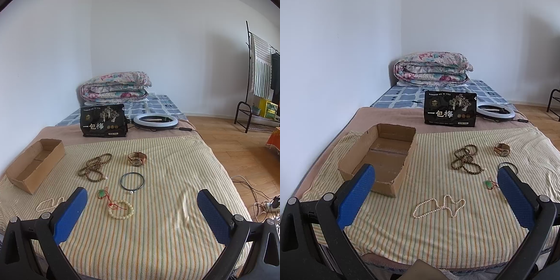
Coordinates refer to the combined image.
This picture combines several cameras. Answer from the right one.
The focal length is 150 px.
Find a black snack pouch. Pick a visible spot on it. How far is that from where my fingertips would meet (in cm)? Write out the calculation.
Where the fingertips would meet: pixel (434, 163), depth ≈ 13.1 cm
Black snack pouch: pixel (450, 112), depth ≈ 66.0 cm
Ahead = object depth - fingertip depth = 66.0 - 13.1 = 52.9 cm
Right of the fingertips ≈ 7.2 cm
Down from the fingertips ≈ -8.7 cm
Total distance = √(ahead² + right² + down²) = √(52.9² + 7.2² + (-8.7)²) = 54.1 cm
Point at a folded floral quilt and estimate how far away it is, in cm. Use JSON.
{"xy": [433, 69], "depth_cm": 133.1}
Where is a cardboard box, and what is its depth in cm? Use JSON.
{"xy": [381, 157], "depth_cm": 45.7}
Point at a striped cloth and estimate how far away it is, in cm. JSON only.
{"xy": [458, 237], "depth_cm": 24.3}
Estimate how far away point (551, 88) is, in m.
1.801
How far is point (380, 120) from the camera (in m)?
0.702
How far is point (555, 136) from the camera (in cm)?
118.3
